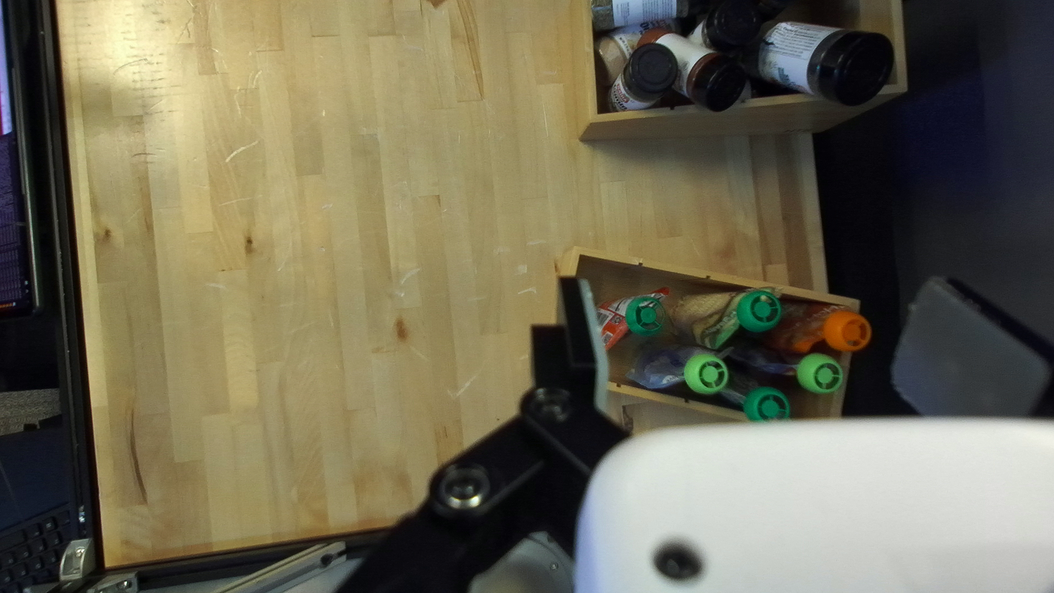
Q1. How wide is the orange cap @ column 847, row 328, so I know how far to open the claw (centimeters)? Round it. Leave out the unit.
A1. 4

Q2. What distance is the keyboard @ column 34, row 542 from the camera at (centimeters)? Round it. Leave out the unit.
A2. 56

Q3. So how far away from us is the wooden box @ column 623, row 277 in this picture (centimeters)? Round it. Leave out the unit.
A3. 60

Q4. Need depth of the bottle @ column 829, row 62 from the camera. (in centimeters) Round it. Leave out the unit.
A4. 45

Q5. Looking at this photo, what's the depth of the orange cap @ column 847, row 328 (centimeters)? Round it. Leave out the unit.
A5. 45

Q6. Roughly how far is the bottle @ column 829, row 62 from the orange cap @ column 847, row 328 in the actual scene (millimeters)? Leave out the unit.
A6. 210

